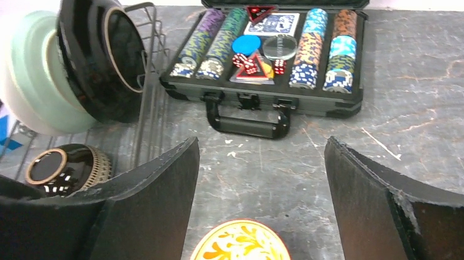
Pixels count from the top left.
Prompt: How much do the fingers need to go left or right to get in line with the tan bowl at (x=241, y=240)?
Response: 2.5 centimetres to the left

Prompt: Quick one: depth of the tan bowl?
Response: Around 30.1 centimetres

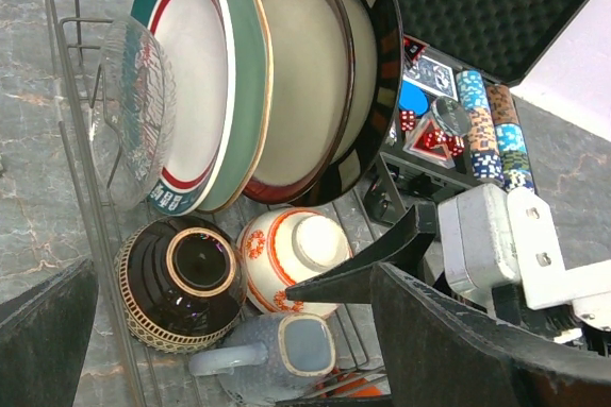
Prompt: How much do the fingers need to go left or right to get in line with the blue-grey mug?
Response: 2.3 centimetres to the right

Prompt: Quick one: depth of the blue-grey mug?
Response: Around 30.1 centimetres

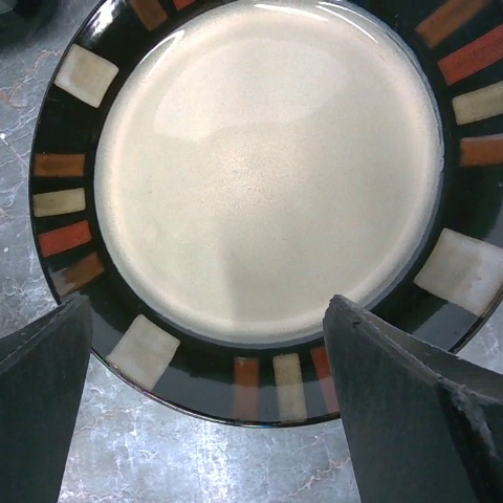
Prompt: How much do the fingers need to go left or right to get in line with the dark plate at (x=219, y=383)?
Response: 0.5 centimetres to the right

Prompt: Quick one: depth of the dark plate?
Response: Around 19.5 centimetres

